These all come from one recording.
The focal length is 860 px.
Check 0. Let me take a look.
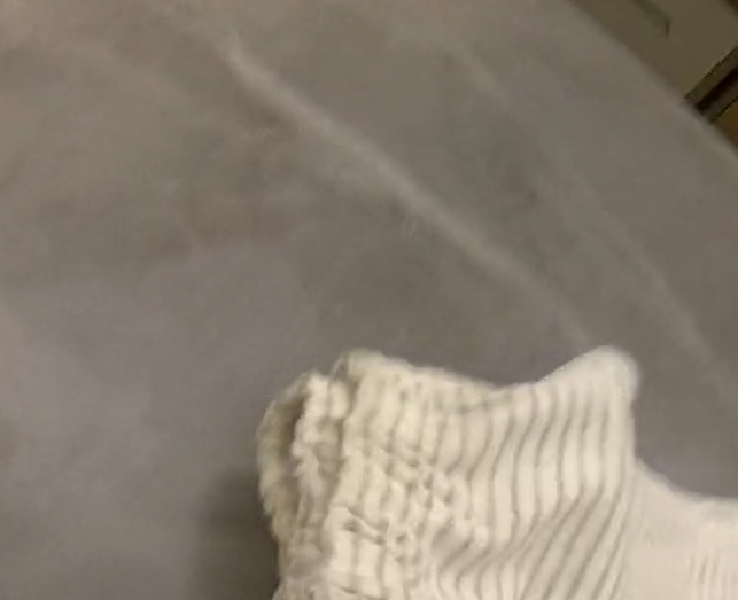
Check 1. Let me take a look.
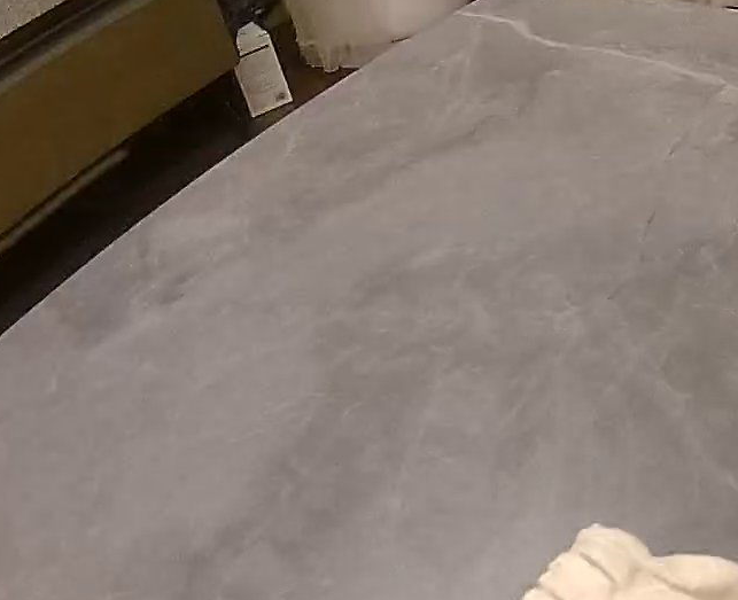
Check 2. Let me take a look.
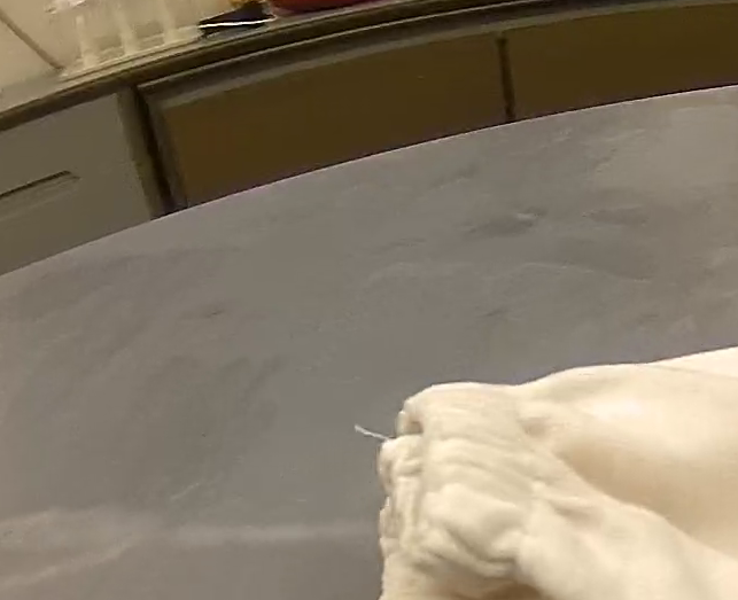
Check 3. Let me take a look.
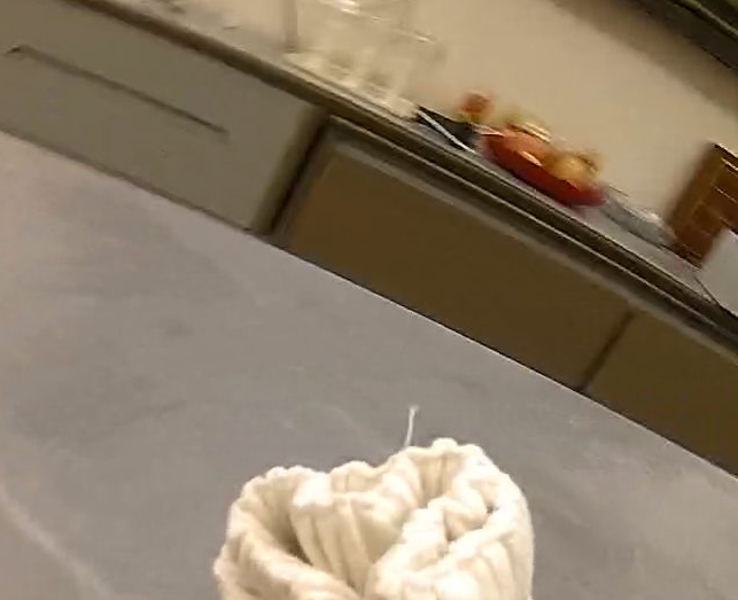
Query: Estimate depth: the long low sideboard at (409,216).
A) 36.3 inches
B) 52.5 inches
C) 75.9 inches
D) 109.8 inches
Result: B
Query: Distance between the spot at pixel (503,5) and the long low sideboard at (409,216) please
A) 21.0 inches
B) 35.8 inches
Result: A
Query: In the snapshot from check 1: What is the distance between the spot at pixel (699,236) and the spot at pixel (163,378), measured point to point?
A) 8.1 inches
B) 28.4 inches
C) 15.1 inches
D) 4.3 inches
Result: A
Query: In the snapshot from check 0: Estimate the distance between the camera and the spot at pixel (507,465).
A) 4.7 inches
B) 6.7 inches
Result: B
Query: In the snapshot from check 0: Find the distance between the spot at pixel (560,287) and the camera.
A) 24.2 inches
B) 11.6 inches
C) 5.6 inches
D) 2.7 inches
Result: B
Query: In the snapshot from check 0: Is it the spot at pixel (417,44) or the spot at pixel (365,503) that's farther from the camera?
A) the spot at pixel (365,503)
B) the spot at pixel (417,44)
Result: B
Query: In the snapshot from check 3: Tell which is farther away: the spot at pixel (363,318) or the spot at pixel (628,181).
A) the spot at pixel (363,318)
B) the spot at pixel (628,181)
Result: B
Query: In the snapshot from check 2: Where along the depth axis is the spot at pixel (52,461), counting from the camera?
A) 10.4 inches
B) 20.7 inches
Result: A
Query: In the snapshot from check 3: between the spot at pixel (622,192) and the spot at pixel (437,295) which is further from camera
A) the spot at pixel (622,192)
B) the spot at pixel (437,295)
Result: A
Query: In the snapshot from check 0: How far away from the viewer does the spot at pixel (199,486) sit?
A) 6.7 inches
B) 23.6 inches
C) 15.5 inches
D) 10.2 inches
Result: A
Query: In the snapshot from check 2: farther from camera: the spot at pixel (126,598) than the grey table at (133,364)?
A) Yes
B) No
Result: B
